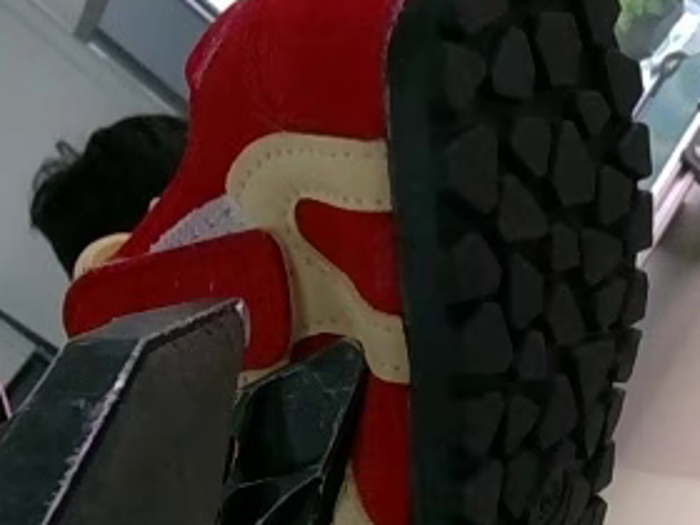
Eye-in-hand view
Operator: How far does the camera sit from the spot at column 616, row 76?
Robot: 13.3 cm
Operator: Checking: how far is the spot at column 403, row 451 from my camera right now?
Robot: 12.1 cm
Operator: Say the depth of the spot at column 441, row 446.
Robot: 11.5 cm
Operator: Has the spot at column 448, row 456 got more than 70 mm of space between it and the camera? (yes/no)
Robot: Yes
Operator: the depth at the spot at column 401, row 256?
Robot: 11.7 cm
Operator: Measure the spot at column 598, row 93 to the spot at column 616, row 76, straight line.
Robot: 0.5 cm
